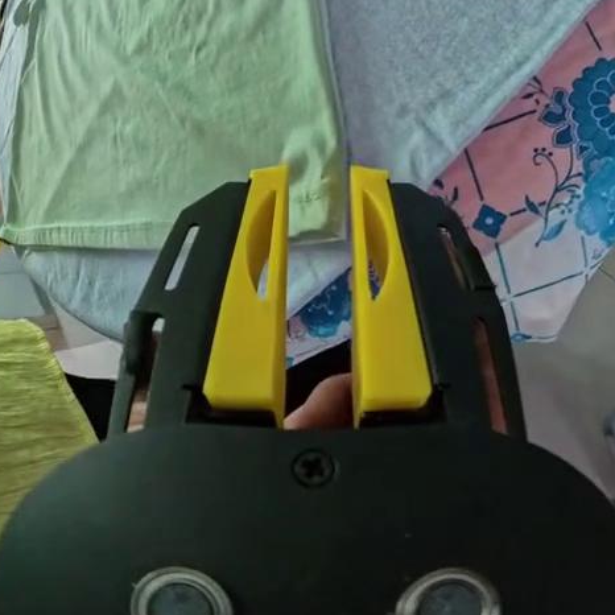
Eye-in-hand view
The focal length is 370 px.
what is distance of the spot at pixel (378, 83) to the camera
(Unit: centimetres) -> That's 17.5 centimetres.
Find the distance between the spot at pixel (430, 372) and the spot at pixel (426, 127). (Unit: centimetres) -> Roughly 14.9 centimetres.
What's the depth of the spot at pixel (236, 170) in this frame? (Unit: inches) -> Depth: 9.2 inches.
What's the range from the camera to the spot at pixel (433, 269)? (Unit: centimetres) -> That's 8.2 centimetres.
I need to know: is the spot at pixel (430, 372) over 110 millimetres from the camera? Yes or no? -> no
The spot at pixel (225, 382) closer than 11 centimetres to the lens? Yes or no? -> yes
